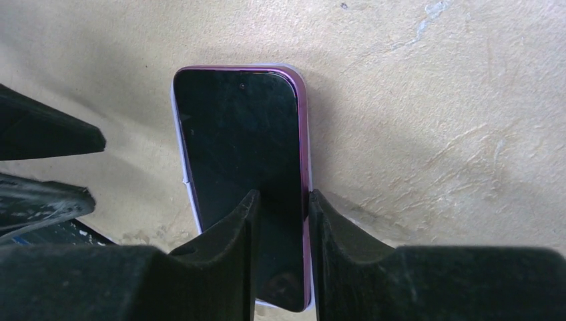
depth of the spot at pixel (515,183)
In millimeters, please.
126 millimeters
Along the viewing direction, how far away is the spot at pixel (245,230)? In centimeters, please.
9.1 centimeters
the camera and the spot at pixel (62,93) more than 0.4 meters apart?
no
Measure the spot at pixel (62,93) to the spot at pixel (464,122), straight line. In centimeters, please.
24.7 centimeters
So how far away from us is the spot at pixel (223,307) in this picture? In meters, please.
0.064 meters
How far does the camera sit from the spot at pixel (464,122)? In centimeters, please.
12.4 centimeters
